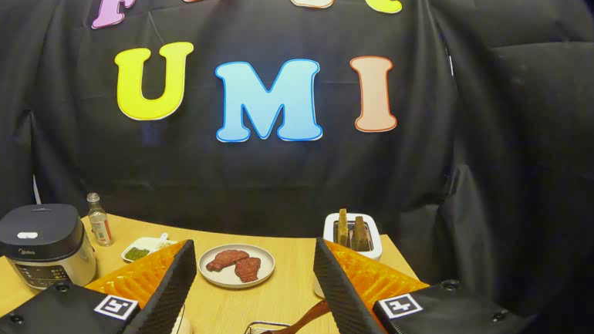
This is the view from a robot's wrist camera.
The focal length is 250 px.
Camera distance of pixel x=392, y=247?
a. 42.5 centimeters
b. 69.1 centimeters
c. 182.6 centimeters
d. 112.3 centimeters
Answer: b
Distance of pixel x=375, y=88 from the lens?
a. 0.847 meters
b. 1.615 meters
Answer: a
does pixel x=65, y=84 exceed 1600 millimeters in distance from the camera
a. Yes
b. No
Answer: b
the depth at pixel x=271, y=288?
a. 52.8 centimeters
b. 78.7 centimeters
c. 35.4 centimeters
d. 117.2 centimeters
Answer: a
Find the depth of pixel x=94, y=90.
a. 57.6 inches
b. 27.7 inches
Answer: b
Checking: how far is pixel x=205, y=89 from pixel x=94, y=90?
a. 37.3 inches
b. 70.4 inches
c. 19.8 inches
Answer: c
